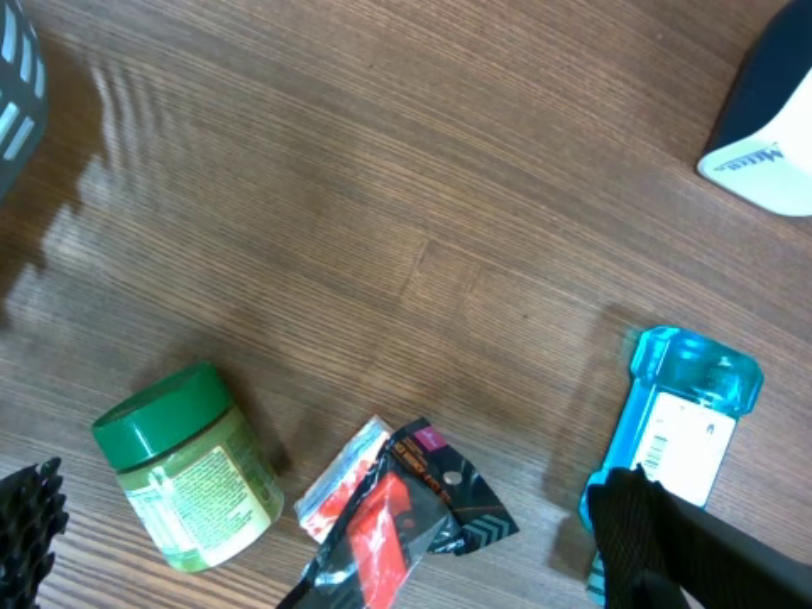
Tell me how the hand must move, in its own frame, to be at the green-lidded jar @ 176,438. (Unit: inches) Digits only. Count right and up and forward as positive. [-2.6, -3.5, 4.8]
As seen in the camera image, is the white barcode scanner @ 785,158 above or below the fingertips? above
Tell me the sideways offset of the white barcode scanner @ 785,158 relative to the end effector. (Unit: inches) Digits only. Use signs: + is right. 10.1
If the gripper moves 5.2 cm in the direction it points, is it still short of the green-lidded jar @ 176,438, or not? yes
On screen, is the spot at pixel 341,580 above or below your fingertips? below
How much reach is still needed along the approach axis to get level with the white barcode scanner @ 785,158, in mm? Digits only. 238
